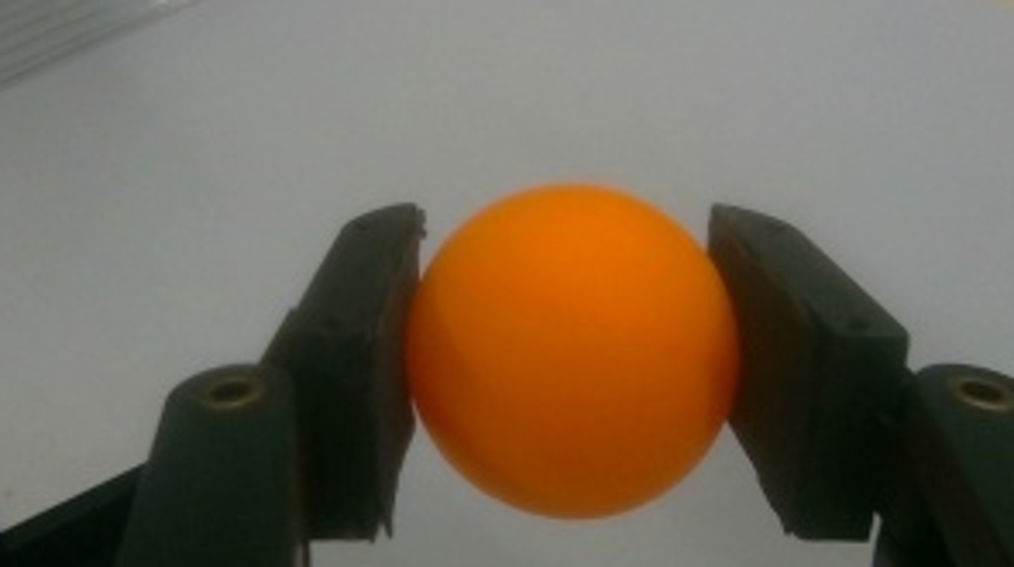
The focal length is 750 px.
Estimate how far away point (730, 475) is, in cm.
18.1
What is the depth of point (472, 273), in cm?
8.1
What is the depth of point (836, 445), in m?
0.07
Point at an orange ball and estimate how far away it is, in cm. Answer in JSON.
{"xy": [572, 324], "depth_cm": 7.5}
